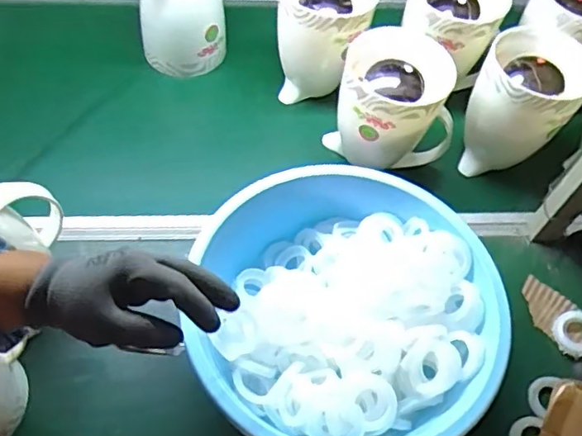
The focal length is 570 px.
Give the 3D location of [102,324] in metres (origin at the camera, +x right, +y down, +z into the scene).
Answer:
(-0.136, 0.077, 0.401)

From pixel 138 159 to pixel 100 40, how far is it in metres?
0.243

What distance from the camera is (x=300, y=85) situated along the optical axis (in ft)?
3.247

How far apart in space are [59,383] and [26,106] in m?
0.817

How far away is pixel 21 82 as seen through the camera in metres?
1.256

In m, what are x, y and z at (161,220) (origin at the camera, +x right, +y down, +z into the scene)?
(-0.193, 0.003, 0.839)

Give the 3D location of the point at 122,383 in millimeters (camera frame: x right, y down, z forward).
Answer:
(-218, 215, 718)

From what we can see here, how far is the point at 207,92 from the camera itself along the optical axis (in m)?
1.027

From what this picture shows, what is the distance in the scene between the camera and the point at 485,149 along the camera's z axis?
910 millimetres

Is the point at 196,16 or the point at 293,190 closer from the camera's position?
the point at 293,190

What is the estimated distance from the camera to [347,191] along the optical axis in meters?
0.757

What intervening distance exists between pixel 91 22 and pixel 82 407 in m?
0.758

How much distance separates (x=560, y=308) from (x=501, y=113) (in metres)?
0.292

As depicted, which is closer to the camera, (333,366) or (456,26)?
(333,366)

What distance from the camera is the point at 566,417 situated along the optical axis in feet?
2.311

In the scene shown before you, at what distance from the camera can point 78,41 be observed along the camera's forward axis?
44.98 inches

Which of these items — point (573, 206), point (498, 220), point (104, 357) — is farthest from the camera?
point (498, 220)

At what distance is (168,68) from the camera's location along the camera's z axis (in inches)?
39.89

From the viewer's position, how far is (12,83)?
1.256 metres

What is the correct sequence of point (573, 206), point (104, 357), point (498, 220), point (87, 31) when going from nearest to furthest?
point (104, 357) → point (573, 206) → point (498, 220) → point (87, 31)

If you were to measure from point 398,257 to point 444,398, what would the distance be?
178mm

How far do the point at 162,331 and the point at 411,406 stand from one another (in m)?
0.352

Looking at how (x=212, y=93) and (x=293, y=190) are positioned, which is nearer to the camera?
(x=293, y=190)
